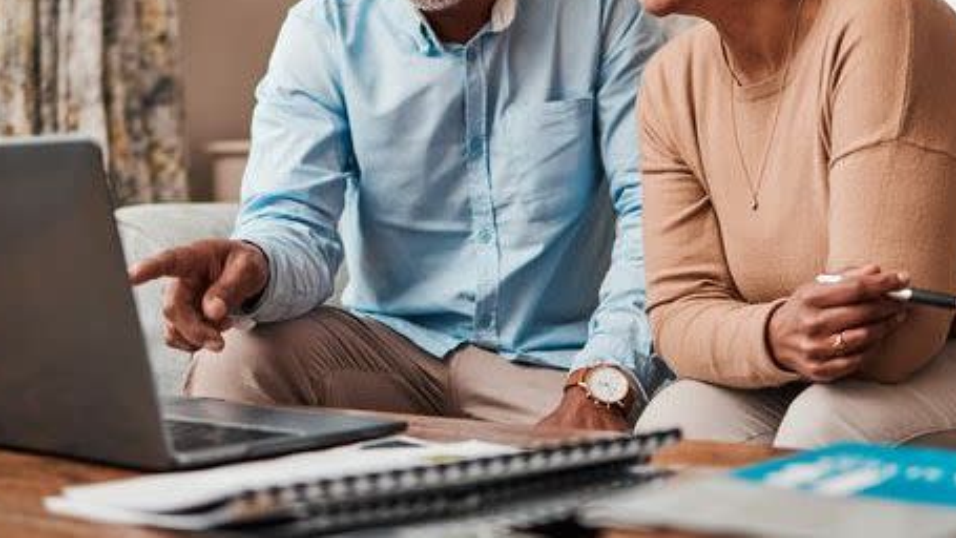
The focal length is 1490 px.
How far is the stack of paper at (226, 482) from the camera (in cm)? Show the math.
Edge pixels: (60, 514), (513, 446)
True size ≈ 26.7 cm
Size in the image = √((513 - 60)² + (514 - 446)²) = 458 px
Distance = focal length · true size / size in the image = 1490 · 26.7 / 458 = 86.9 cm
